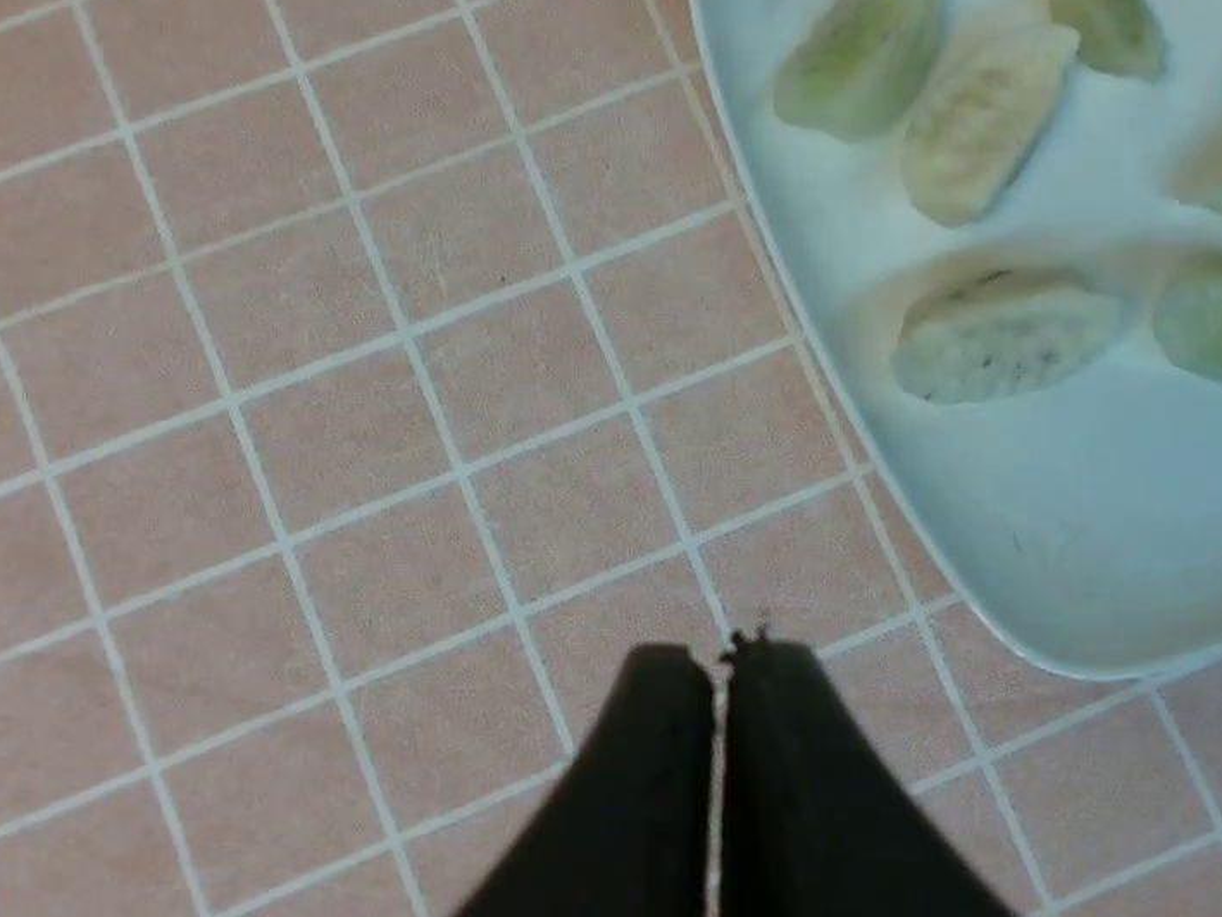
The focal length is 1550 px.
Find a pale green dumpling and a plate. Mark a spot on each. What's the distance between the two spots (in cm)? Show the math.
Pale green dumpling: at (855, 69), depth ≈ 40.9 cm
Plate: at (1153, 512), depth ≈ 40.4 cm
Difference in the image plane ≈ 13.9 cm
Depth difference = 40.9 - 40.4 = 0.5 cm
Distance = sqrt(difference in the image plane^2 + depth difference^2) = sqrt(13.9^2 + 0.5^2) = 13.9 cm
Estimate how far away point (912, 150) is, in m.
0.408
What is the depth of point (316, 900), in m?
0.378
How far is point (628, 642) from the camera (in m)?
0.394
